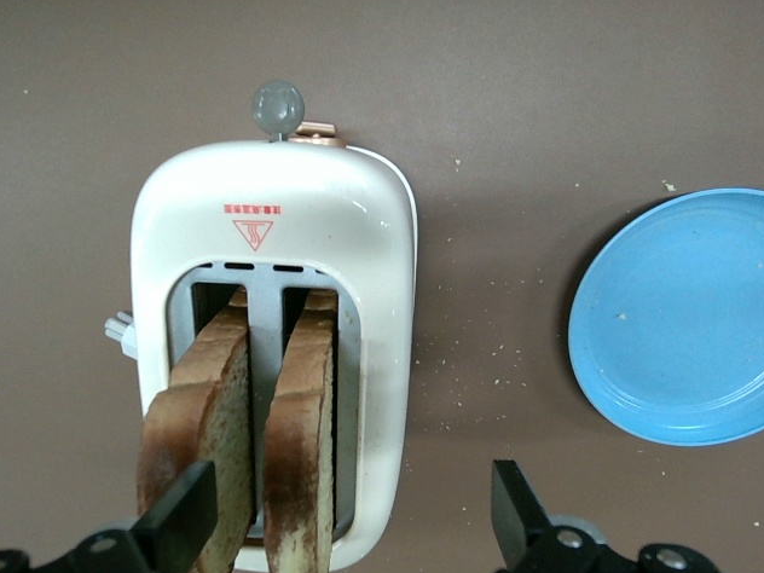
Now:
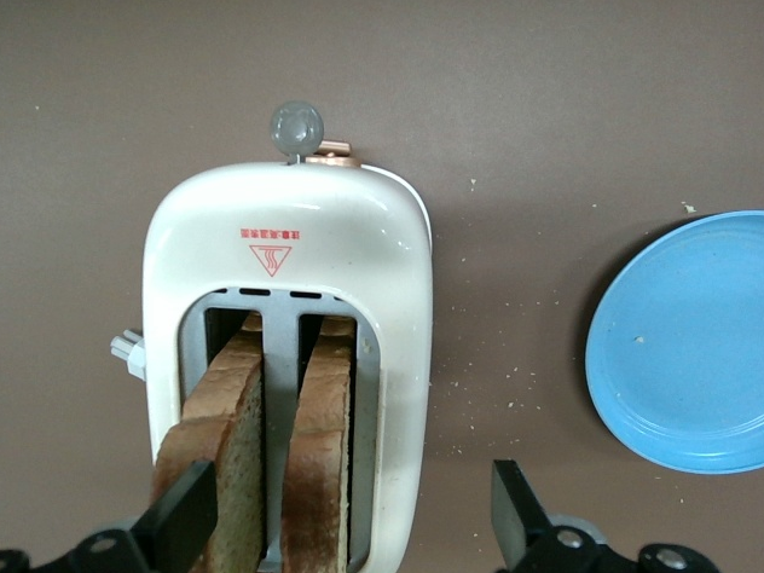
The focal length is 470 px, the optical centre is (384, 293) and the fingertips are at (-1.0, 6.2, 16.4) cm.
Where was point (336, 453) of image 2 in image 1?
[315, 414]
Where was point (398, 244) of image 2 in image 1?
[376, 219]
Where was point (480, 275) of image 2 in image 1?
[465, 254]
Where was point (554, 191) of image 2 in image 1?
[537, 171]
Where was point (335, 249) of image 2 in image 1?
[315, 223]
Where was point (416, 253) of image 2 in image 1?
[395, 227]
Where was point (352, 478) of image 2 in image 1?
[336, 445]
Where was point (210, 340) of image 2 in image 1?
[198, 315]
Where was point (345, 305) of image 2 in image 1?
[326, 278]
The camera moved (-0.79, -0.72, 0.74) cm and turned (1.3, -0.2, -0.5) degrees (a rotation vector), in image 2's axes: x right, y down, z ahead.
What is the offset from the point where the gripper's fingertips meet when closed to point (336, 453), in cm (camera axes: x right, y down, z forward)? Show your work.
Same point in image 1: (315, 414)
Lens distortion: small
Without the rotation = (315, 414) rotated by (-1.3, 0.2, 0.5) degrees = (315, 425)
Shift in y = 425 − 453 = -28 px
Pixels from centre = 425 − 293 = 132 px
Depth = (focal length × move down − pixels from centre × move ahead) ÷ shift = (470 × (-0.72) − 132 × 0.74) ÷ (-28) = (-338.4 − 97.68) ÷ (-28) = -436.08 ÷ (-28) = 15.6 cm
Right of the camera = (x − centre x) × depth ÷ focal length = (336 − 384) × 15.6 ÷ 470 = -1.6 cm
Down from the camera = (y − centre y) × depth ÷ focal length = (453 − 293) × 15.6 ÷ 470 = 5.3 cm
From the fingertips = (right, down, depth) − fingertips = (-1.6, 5.3, 15.6) − (-1.0, 6.2, 16.4) = (-0.6, -0.9, -0.8) cm
Is that point where the fingertips would close? yes
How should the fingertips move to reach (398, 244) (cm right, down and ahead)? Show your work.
Same point in image 1: (376, 219)
Lens distortion: small
Without the rotation = (376, 219) rotated by (-1.3, 0.2, 0.5) degrees = (378, 230)
Shift in x = 378 − 398 = -20 px
Pixels from centre = 378 − 384 = -6 px
Depth = (focal length × move right − pixels from centre × move ahead) ÷ shift = (470 × (-0.79) − (-6) × 0.74) ÷ (-20) = (-371.3 − (-4.44)) ÷ (-20) = -366.86 ÷ (-20) = 18.3 cm
Right of the camera = (x − centre x) × depth ÷ focal length = (398 − 384) × 18.3 ÷ 470 = 0.5 cm
Down from the camera = (y − centre y) × depth ÷ focal length = (244 − 293) × 18.3 ÷ 470 = -1.9 cm
From the fingertips = (right, down, depth) − fingertips = (0.5, -1.9, 18.3) − (-1.0, 6.2, 16.4) = (1.5, -8.1, 1.9) cm
Is that point where the fingertips would close? no
